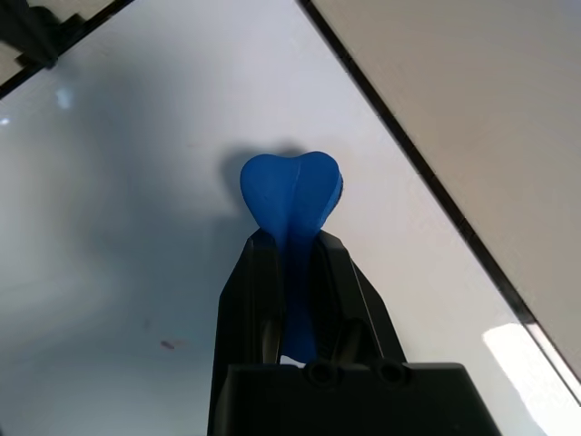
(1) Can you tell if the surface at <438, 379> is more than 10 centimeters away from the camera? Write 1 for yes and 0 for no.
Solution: 0
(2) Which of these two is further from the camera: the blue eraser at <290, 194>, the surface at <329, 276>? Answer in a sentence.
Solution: My answer is the blue eraser at <290, 194>.
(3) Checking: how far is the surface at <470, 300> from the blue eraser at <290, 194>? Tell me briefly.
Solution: Just about 9.7 centimeters.
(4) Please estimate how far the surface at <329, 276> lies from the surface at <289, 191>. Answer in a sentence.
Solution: I'd say 4.0 centimeters.
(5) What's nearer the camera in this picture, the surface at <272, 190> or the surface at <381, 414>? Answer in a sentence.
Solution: The nearer one is the surface at <381, 414>.
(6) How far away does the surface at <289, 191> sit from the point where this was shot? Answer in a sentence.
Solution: I'd estimate 13.1 centimeters.
